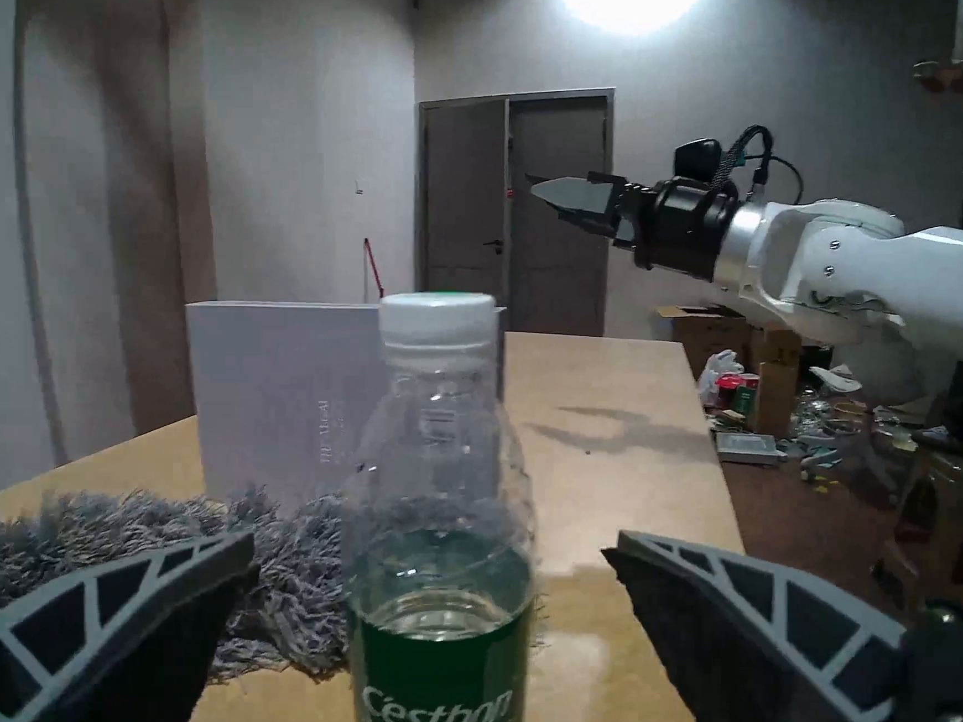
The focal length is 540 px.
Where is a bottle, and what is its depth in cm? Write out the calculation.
Position in the image: (438, 523)
Endpoints: (345, 571), (531, 569)
Span in pixels = √((531 - 345)² + (571 - 569)²) = 186 px
Physical span ≈ 5.4 cm
Distance = focal length · physical span / span in pixels = 540 · 5.4 / 186 = 15.7 cm
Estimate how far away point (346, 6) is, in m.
3.148
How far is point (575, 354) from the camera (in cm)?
104.8
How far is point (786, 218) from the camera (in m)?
0.405
